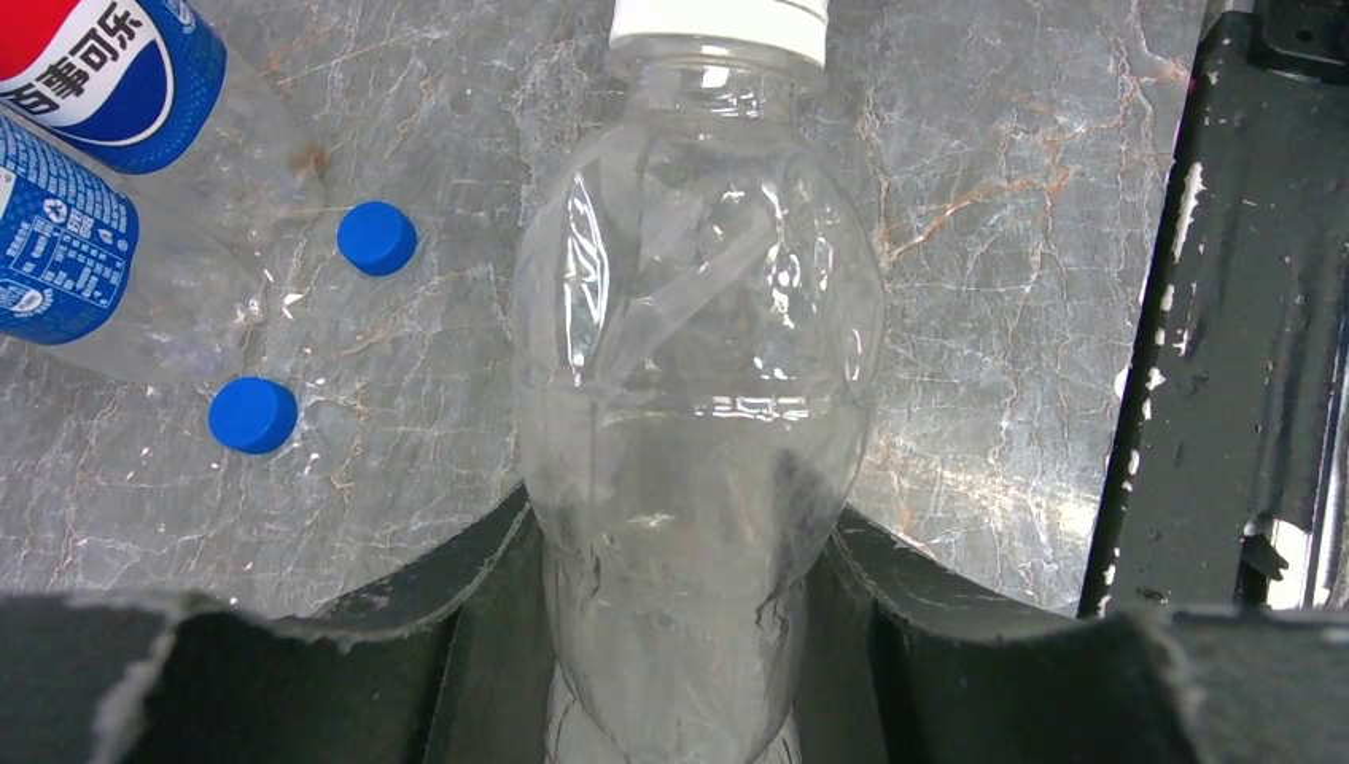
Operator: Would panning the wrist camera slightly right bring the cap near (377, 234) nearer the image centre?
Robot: no
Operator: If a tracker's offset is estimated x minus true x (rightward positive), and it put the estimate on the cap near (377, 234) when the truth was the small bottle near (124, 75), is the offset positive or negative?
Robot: positive
